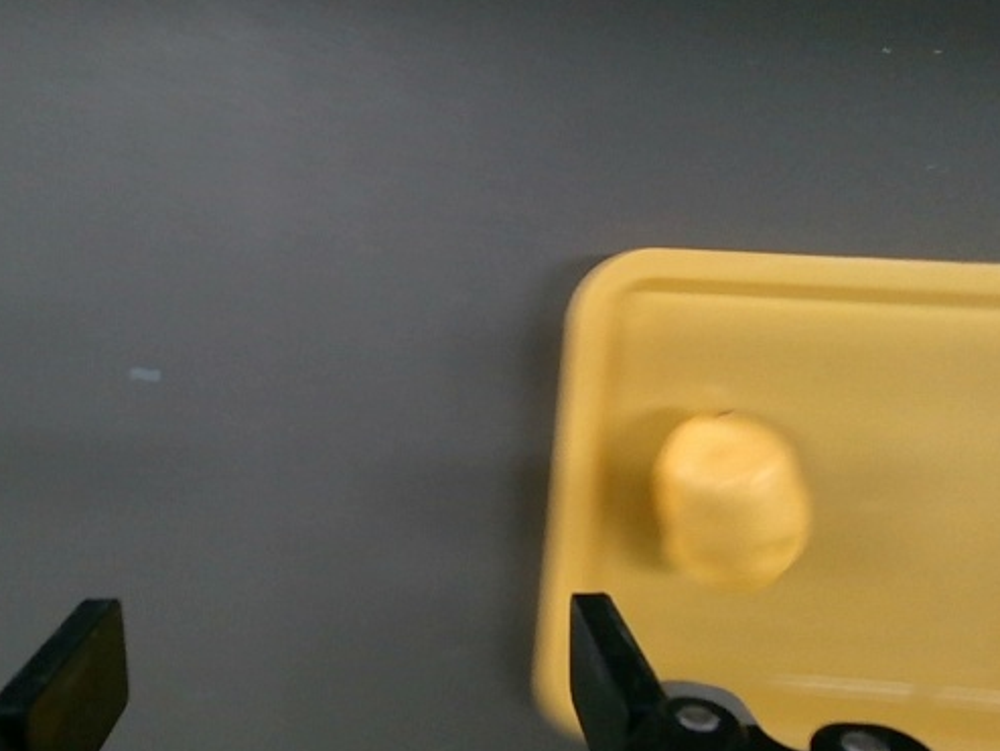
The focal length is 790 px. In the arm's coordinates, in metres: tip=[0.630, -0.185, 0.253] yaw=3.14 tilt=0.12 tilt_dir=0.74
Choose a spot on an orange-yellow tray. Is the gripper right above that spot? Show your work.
Orange-yellow tray: at (895, 372)
Where the gripper would land: (424, 385)
Gap right in the image ≈ 0.237 m
Gap up in the image ≈ 0.007 m
Image right, in the arm's axes = (cos(yaw), sin(yaw)) = (cos(3.14), sin(3.14)) = (-1.000, 0.002)
Image up, in the arm's axes = (-sin(yaw), cos(yaw)) = (-0.002, -1.000)
Move = gap right × image right + gap up × image up = 0.237 × (-1.000, 0.002) + 0.007 × (-0.002, -1.000) = (-0.237, -0.007) m
Target = tip + move = (0.630, -0.185) + (-0.237, -0.007) = (0.393, -0.192) m
Length of the move = √((-0.237)² + (-0.007)²) = 0.237 m
Lined up (within 0.02 m)? 0.237 ≥ 0.02, so no
